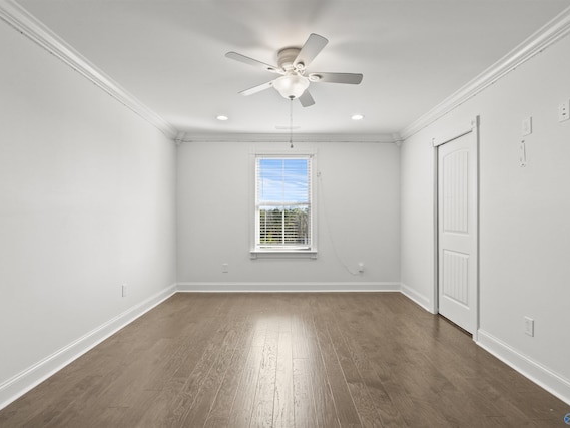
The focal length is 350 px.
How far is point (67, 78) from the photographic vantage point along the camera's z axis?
2.79m

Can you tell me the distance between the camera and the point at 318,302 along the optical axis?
15.8 ft

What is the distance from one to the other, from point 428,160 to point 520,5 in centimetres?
246

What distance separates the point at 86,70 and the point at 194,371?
2.60 meters

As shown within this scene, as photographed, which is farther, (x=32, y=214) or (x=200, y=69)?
(x=200, y=69)

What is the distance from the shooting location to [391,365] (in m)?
2.75

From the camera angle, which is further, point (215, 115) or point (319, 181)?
point (319, 181)

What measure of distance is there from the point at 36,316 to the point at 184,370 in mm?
1089

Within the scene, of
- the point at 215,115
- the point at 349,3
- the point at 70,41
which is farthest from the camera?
the point at 215,115

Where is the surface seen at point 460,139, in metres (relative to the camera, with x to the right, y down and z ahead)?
(1.86, -0.79, 3.76)

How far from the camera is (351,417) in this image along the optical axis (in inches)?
79.8

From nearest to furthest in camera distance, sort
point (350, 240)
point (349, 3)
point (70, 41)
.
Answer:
point (349, 3) < point (70, 41) < point (350, 240)

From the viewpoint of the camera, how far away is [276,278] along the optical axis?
554 centimetres

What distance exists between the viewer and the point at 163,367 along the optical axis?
2.72m

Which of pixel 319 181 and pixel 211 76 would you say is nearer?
pixel 211 76

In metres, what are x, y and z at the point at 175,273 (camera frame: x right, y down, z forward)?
(-1.69, 0.92, 5.48)

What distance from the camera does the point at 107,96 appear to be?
3.41 metres

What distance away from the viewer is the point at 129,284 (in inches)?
154

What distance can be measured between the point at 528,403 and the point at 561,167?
152 centimetres

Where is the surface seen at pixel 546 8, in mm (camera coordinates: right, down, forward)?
(1592, -1250, 2155)

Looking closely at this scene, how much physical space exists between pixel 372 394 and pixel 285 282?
3290 millimetres

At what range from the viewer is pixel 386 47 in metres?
2.68

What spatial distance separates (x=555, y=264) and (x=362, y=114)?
274 cm
